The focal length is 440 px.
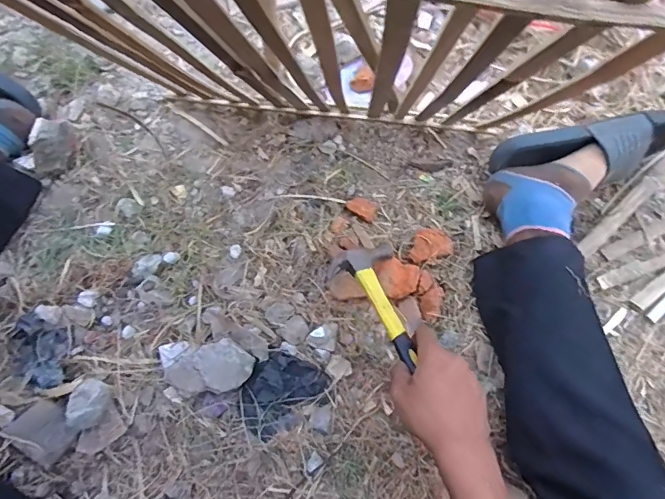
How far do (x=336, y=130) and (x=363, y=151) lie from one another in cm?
5.5

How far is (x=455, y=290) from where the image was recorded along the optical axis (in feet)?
1.848

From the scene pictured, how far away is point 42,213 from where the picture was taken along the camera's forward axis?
0.643m

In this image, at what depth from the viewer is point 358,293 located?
583 millimetres

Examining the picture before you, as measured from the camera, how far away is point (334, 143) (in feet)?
2.220

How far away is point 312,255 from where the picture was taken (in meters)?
0.598

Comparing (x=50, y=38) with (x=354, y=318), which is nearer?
(x=354, y=318)

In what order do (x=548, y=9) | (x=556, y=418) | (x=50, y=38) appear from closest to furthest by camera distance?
(x=548, y=9) → (x=556, y=418) → (x=50, y=38)

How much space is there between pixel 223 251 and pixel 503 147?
1.355 feet

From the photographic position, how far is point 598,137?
0.560m

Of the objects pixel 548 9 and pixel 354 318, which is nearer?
pixel 548 9

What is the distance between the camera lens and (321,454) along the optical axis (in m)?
0.506

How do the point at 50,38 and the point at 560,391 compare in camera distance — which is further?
the point at 50,38

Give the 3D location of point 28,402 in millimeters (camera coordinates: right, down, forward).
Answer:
(-360, 181, 552)

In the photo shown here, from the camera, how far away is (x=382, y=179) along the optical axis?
2.149 feet

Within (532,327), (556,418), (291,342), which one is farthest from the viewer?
(291,342)

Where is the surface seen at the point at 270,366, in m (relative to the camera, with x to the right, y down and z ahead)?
(-0.074, 0.141, 0.541)

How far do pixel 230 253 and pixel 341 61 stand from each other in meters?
0.385

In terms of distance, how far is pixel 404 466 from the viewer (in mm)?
498

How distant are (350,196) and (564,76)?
421 millimetres

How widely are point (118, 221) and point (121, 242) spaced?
1.45 inches

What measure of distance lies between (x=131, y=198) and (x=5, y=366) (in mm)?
259

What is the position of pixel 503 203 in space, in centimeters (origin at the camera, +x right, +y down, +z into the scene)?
(23.7, -6.3, 58.4)
